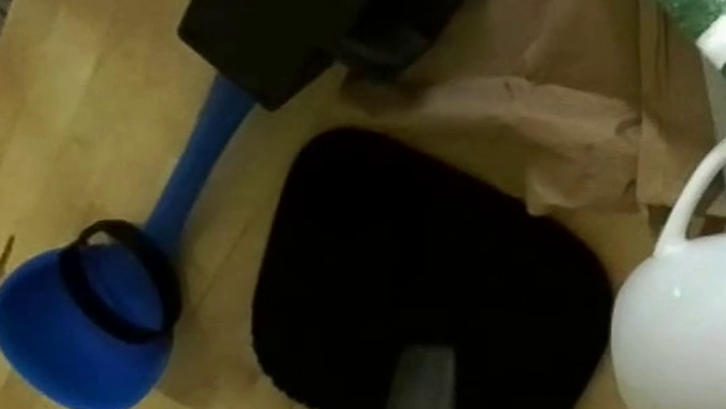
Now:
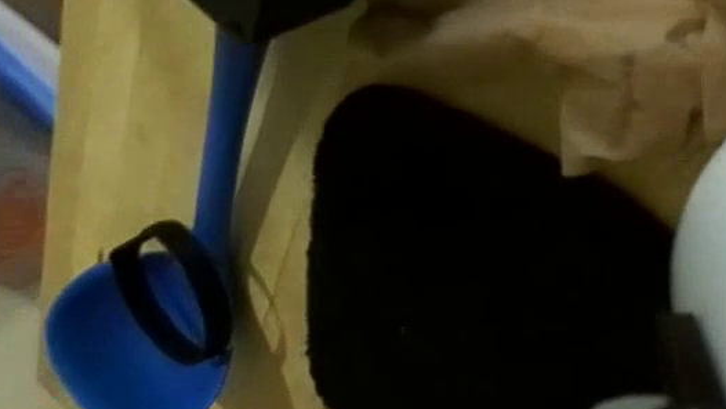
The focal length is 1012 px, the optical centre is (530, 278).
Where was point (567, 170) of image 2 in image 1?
[531, 211]
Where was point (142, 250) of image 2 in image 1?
[87, 245]
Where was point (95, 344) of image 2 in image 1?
[35, 325]
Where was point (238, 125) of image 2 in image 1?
[214, 153]
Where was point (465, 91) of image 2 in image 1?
[437, 145]
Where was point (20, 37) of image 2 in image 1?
out of view
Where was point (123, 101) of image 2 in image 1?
[64, 113]
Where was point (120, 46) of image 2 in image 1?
[70, 67]
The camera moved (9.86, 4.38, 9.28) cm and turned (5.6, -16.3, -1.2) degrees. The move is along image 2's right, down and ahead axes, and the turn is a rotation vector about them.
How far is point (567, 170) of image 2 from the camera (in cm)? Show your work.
Same point in image 1: (531, 211)
Lens distortion: small
Without the rotation = (531, 211) rotated by (-5.6, 16.3, 1.2) degrees = (827, 313)
Disparity in x = 827 − 567 = 260 px
Pixels from centre = 827 − 530 = 297 px
Depth = (focal length × move right − pixels from centre × move ahead) / disparity = (1012 × 9.86 − 297 × 9.28) / 260 = (9978.32 − 2756.16) / 260 = 7222.16 / 260 = 27.8 cm
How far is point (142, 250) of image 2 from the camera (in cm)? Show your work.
Same point in image 1: (87, 245)
Lens distortion: small
Without the rotation = (87, 245) rotated by (-5.6, 16.3, 1.2) degrees = (399, 338)
Disparity in x = 399 − 142 = 257 px
Pixels from centre = 399 − 530 = -131 px
Depth = (focal length × move right − pixels from centre × move ahead) / disparity = (1012 × 9.86 − (-131) × 9.28) / 257 = (9978.32 − (-1215.68)) / 257 = 11194 / 257 = 43.6 cm
